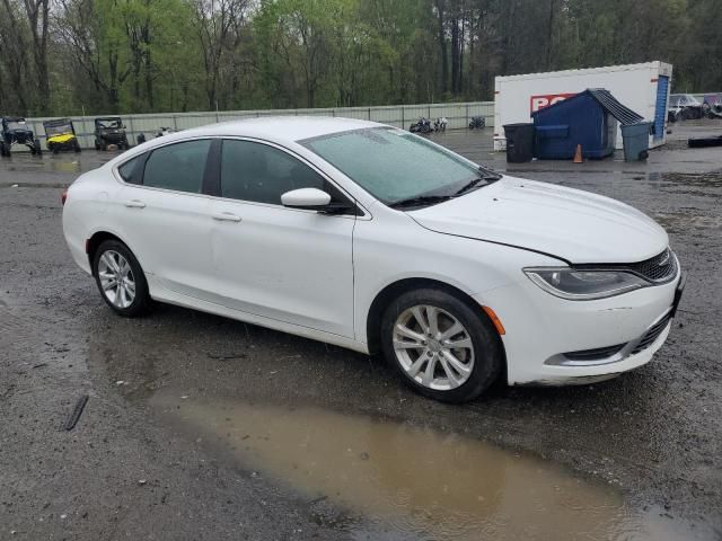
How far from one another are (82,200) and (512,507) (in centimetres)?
434

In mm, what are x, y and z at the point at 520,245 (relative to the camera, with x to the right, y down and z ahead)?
(850, -135, 3193)

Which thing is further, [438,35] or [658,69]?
[438,35]

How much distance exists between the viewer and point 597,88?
58.9 feet

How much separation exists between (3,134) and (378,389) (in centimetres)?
3298

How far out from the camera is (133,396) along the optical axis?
3.90m

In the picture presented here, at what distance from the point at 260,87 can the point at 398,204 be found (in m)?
55.7

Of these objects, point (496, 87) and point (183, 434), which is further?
point (496, 87)

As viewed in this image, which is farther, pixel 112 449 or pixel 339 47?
pixel 339 47

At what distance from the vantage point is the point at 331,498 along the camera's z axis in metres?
2.84

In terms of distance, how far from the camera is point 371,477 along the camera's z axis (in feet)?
9.81

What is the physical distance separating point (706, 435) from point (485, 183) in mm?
2168

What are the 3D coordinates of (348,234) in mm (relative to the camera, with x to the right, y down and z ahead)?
(-79, -216, 3643)

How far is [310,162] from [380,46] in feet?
196

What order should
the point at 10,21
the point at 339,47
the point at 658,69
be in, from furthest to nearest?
the point at 339,47 > the point at 10,21 > the point at 658,69

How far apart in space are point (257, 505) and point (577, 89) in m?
18.8

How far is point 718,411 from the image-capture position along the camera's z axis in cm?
333

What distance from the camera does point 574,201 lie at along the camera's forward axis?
4000 millimetres

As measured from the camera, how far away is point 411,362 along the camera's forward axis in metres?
3.65

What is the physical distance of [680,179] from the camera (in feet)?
40.0

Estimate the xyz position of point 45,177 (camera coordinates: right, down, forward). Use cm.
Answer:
(-956, -282, 1819)

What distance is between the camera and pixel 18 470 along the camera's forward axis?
10.3 feet

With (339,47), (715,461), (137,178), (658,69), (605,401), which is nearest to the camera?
(715,461)
